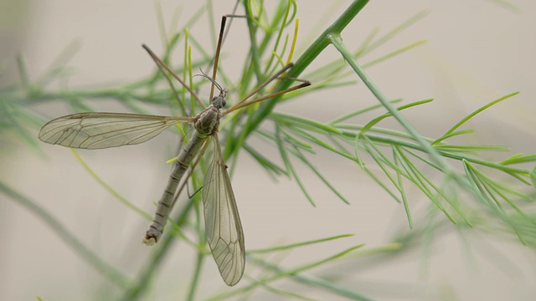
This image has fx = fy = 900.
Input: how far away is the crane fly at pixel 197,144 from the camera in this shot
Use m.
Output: It's 0.110 meters away.
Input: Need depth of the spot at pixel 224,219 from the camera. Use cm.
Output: 10.4 centimeters from the camera.
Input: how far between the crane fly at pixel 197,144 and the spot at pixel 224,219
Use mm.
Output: Around 11 millimeters.
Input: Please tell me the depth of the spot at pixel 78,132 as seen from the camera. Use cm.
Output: The depth is 10.6 centimeters.
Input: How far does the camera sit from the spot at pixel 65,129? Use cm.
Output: Its depth is about 10.5 centimeters.
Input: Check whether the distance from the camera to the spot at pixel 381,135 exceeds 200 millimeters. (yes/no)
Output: no
